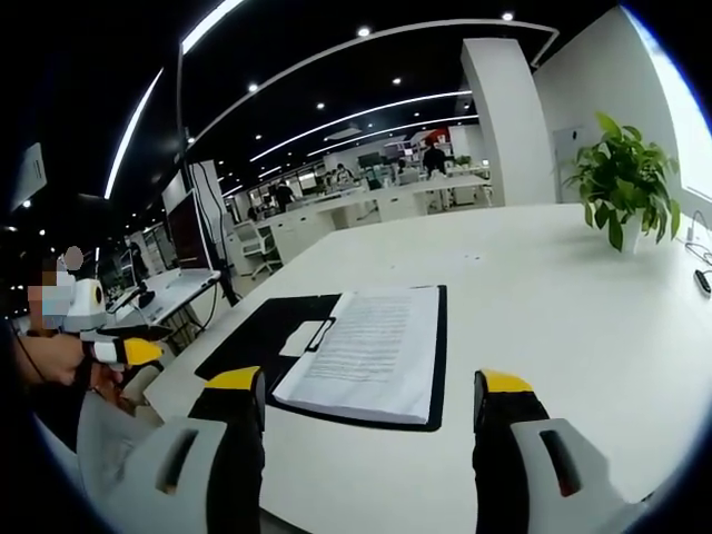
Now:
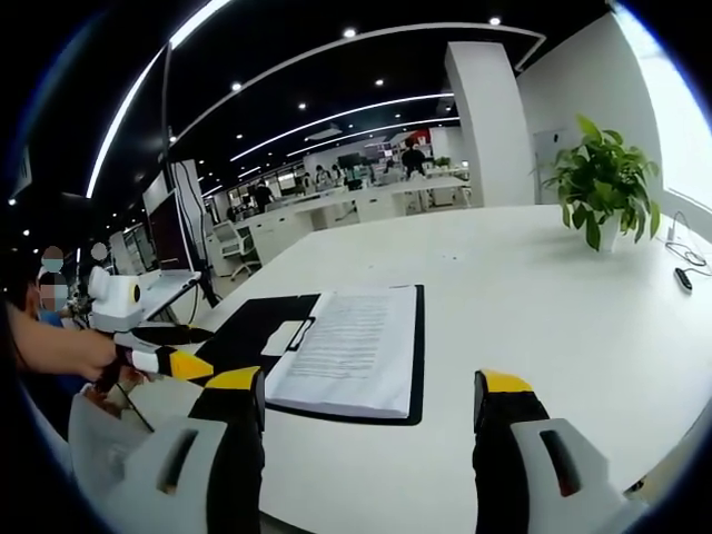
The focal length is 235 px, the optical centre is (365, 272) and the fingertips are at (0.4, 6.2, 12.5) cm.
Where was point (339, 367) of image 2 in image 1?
[359, 370]
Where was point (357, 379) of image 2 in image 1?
[377, 383]
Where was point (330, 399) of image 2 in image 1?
[349, 403]
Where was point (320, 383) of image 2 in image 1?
[339, 385]
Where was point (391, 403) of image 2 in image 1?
[410, 408]
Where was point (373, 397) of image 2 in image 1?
[392, 402]
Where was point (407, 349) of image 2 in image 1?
[429, 352]
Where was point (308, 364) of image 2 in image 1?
[327, 366]
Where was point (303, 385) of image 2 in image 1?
[321, 387]
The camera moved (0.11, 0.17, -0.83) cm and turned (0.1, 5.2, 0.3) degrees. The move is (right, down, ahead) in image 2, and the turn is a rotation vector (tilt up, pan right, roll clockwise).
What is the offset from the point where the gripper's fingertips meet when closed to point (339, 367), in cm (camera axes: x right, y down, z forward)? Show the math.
In image 1: (359, 370)
Lens distortion: small
Without the rotation = (359, 370) rotated by (-0.1, -5.2, -0.3) degrees = (338, 371)
Shift in y = 371 - 367 = 4 px, too small to triangulate
Depth ≈ 31.5 cm
Right of the camera ≈ -3.7 cm
Down from the camera ≈ 13.6 cm
From the fingertips = (right, down, depth) - fingertips = (-3.7, 13.6, 31.5) - (0.4, 6.2, 12.5) = (-4.1, 7.4, 19.0) cm
If I closed now, would that point be between the fingertips? no
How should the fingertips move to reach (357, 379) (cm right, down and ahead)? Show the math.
In image 1: (377, 383)
Lens distortion: small
Without the rotation = (377, 383) rotated by (-0.1, -5.2, -0.3) degrees = (356, 383)
Shift in y = 383 - 379 = 4 px, too small to triangulate
Depth ≈ 28.8 cm
Right of the camera ≈ -1.0 cm
Down from the camera ≈ 14.2 cm
From the fingertips = (right, down, depth) - fingertips = (-1.0, 14.2, 28.8) - (0.4, 6.2, 12.5) = (-1.4, 8.0, 16.3) cm
If I closed now, would that point be between the fingertips? no
